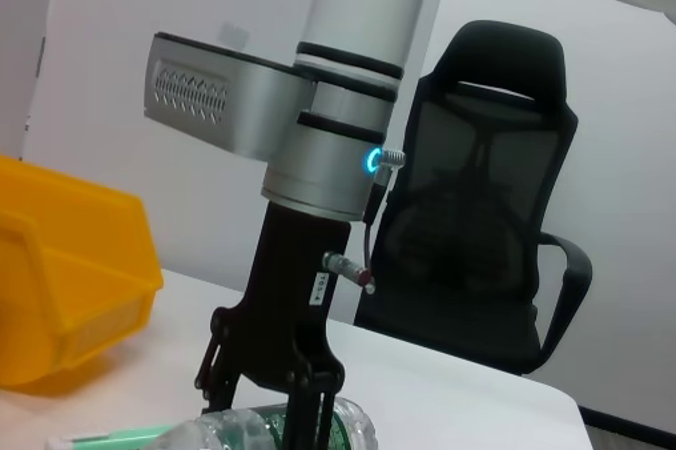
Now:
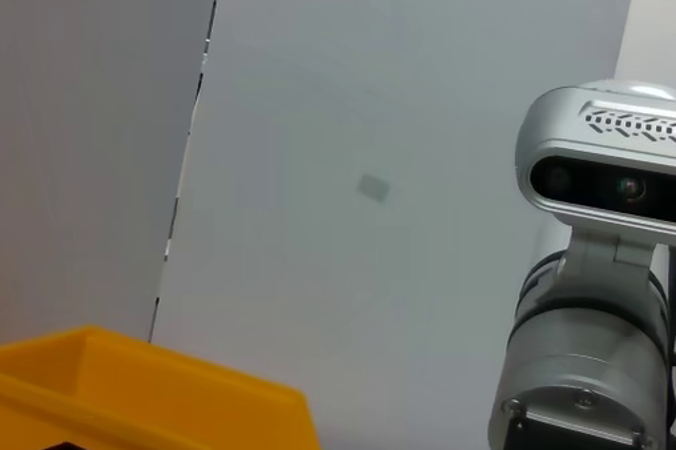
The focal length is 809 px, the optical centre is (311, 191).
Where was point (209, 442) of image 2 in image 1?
[55, 242]
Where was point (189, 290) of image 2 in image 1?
[57, 127]
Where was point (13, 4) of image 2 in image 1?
out of view
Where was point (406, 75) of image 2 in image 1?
out of view
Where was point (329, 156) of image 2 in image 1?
[193, 3]
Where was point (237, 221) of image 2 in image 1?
[104, 62]
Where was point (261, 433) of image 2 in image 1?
[101, 233]
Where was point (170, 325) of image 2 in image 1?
[39, 160]
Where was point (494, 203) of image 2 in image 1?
hidden
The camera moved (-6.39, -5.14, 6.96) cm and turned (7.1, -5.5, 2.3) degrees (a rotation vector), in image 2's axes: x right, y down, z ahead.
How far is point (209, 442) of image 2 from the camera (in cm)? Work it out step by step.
In image 1: (55, 242)
Lens distortion: small
Corrected for the turn = (55, 242) rotated by (-7.1, 5.5, -2.3) degrees = (139, 350)
Shift in y = 350 - 442 = -92 px
Pixels from centre = 350 - 191 = 159 px
Depth = (focal length × move down - pixels from centre × move ahead) / shift = (809 × (-5.14) - 159 × 6.96) / (-92) = (-4158.26 - 1106.64) / (-92) = -5264.9 / (-92) = 57.2 cm
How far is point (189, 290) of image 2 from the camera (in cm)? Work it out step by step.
In image 1: (57, 127)
Lens distortion: small
Corrected for the turn = (57, 127) rotated by (-7.1, 5.5, -2.3) degrees = (140, 236)
Shift in y = 236 - 290 = -54 px
Pixels from centre = 236 - 191 = 45 px
Depth = (focal length × move down - pixels from centre × move ahead) / shift = (809 × (-5.14) - 45 × 6.96) / (-54) = (-4158.26 - 313.2) / (-54) = -4471.46 / (-54) = 82.8 cm
